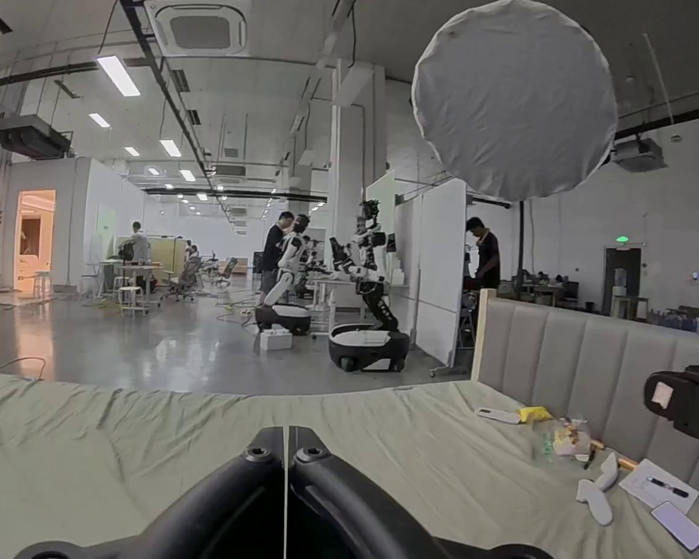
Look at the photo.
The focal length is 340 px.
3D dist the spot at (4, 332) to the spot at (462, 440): 4.51 m
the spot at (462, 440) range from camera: 0.85 m
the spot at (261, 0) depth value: 4.20 m
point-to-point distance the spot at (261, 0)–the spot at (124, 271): 5.22 m
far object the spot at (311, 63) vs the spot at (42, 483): the spot at (311, 63)
